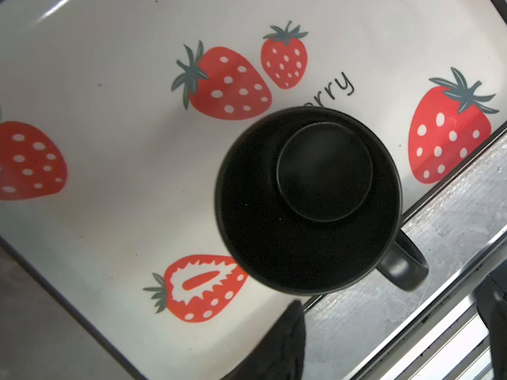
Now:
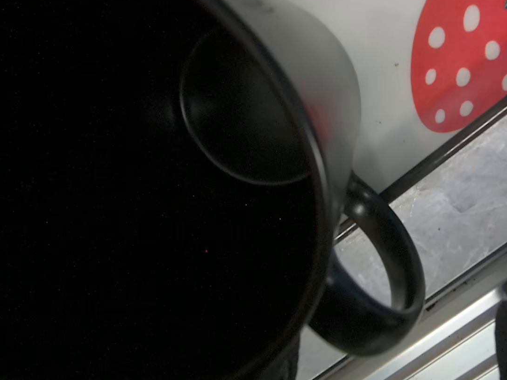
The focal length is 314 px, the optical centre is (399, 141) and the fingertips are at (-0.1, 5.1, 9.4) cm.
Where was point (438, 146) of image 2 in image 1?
[426, 191]
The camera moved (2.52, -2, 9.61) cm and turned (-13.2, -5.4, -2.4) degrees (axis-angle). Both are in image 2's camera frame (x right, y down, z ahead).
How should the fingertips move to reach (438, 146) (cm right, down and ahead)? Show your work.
Same point in image 1: (426, 191)
Lens distortion: small, but non-square pixels can throw off triangulation
Depth ≈ 14.6 cm
Right of the camera = (x - centre x) · depth / focal length = (438 - 399) · 14.6 / 314 = 1.8 cm
Down from the camera = (y - centre y) · depth / focal length = (146 - 141) · 14.6 / 314 = 0.2 cm
Offset = (right, down, depth) - fingertips = (1.8, 0.2, 14.6) - (-0.1, 5.1, 9.4) = (1.9, -4.9, 5.2) cm
Between the fingers? no
